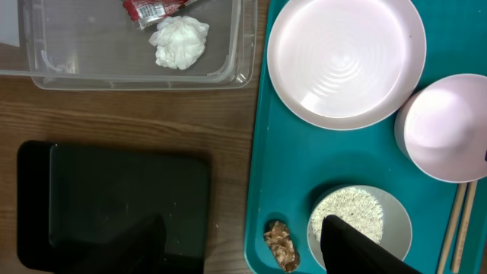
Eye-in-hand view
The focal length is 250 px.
In terms of width, is the white tissue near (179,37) larger than 0.04 meters? True or false?

True

camera frame: the location of the white tissue near (179,37) relative to the teal tray near (310,158), as left/right, up/down, forward/back distances? No need to be exact.

Left 0.17 meters, up 0.15 meters, back 0.04 meters

On screen, is the white plate near (347,49) positioned down or up compared with the teal tray near (310,158)?

Up

left or right: which way must the white plate near (347,49) shift to be centred horizontally in the frame?

Left

